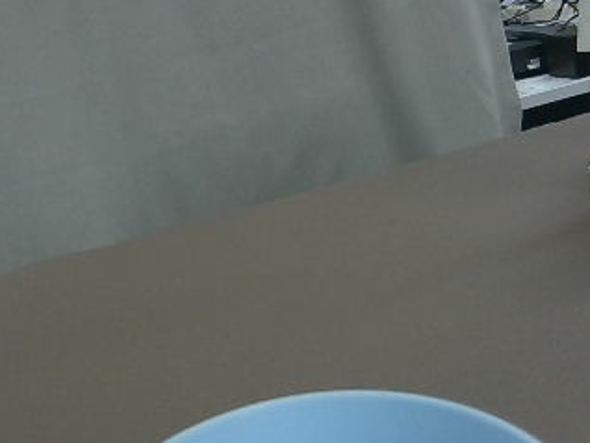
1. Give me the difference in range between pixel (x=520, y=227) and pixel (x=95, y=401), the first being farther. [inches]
3.8
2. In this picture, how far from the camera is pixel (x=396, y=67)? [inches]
47.7
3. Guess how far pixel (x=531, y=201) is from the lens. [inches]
19.9
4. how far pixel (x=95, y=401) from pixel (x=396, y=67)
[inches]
36.1
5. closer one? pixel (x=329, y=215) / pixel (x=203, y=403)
pixel (x=203, y=403)
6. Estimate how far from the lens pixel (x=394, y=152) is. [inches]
49.1
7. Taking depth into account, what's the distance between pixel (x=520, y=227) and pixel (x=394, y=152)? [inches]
30.8
